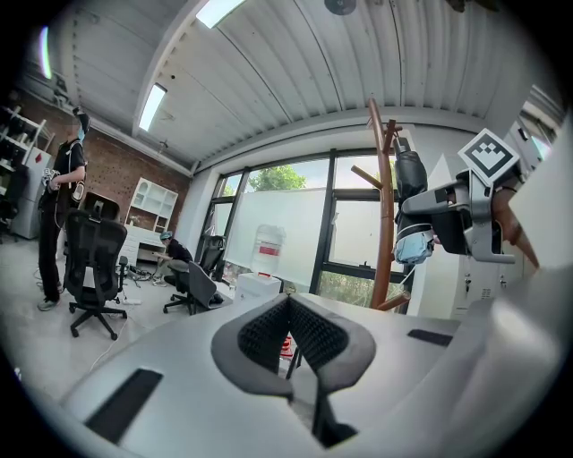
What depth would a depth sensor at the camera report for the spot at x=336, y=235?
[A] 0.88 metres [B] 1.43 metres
B
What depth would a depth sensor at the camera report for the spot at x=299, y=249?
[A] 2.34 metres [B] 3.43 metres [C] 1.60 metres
C
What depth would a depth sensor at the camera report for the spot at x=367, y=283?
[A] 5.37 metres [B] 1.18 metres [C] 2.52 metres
B
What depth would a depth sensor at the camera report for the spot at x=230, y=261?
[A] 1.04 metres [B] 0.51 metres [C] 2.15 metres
C
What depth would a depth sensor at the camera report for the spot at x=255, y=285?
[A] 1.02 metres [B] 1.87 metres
A
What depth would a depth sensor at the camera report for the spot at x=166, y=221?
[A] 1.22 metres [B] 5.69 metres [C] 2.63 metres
C
